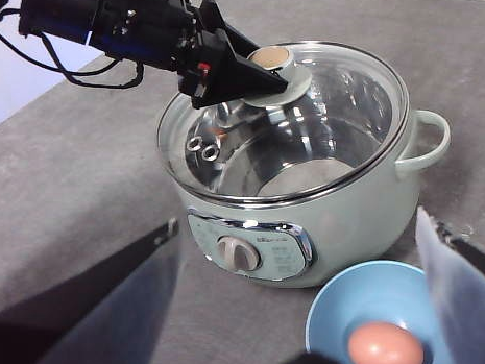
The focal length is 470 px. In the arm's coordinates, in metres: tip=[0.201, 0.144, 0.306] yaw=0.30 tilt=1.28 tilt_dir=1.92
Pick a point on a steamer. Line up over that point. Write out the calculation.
Steamer: pixel (379, 195)
Where the gripper would land: below the image
Gap right in the image ≈ 0.037 m
Gap up in the image ≈ 0.190 m
Image right, in the arm's axes = (cos(yaw), sin(yaw)) = (cos(0.30), sin(0.30)) = (0.955, 0.296)
Image up, in the arm's axes = (-sin(yaw), cos(yaw)) = (-0.296, 0.955)
Move = gap right × image right + gap up × image up = 0.037 × (0.955, 0.296) + 0.190 × (-0.296, 0.955) = (-0.021, 0.192) m
Goal = tip + move = (0.201, 0.144) + (-0.021, 0.192) = (0.180, 0.336) m
Distance to move = √((-0.021)² + 0.192²) = 0.193 m
Lined up to begin with (within 0.02 m)? 0.193 ≥ 0.02, so no
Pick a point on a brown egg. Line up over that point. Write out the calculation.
Brown egg: pixel (384, 349)
Where the gripper would land: below the image
Gap right in the image ≈ 0.024 m
Gap up in the image ≈ 0.096 m
Image right, in the arm's axes = (cos(yaw), sin(yaw)) = (cos(0.30), sin(0.30)) = (0.955, 0.296)
Image up, in the arm's axes = (-sin(yaw), cos(yaw)) = (-0.296, 0.955)
Move = gap right × image right + gap up × image up = 0.024 × (0.955, 0.296) + 0.096 × (-0.296, 0.955) = (-0.005, 0.099) m
Goal = tip + move = (0.201, 0.144) + (-0.005, 0.099) = (0.196, 0.243) m
Distance to move = √((-0.005)² + 0.099²) = 0.099 m
Lined up to begin with (within 0.02 m)? 0.099 ≥ 0.02, so no
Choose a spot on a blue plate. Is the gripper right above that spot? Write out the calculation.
Blue plate: pixel (326, 320)
Where the gripper would land: below the image
Gap right in the image ≈ -0.018 m
Gap up in the image ≈ 0.125 m
Image right, in the arm's axes = (cos(yaw), sin(yaw)) = (cos(0.30), sin(0.30)) = (0.955, 0.296)
Image up, in the arm's axes = (-sin(yaw), cos(yaw)) = (-0.296, 0.955)
Move = gap right × image right + gap up × image up = -0.018 × (0.955, 0.296) + 0.125 × (-0.296, 0.955) = (-0.054, 0.114) m
Goal = tip + move = (0.201, 0.144) + (-0.054, 0.114) = (0.147, 0.258) m
Distance to move = √((-0.054)² + 0.114²) = 0.126 m
Lined up (within 0.02 m)? 0.126 ≥ 0.02, so no
